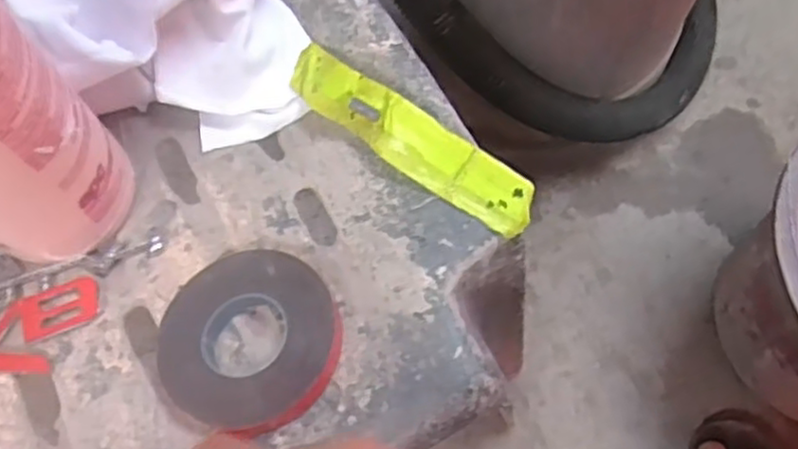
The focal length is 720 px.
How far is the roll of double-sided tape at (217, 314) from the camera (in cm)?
32.8
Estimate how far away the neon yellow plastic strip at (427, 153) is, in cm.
35.0
